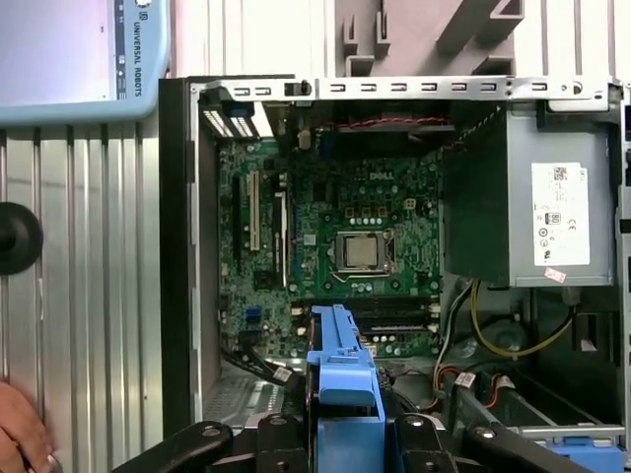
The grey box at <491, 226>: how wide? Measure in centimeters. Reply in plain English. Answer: In reality, the grey box at <491, 226> is 15.6 centimeters wide.
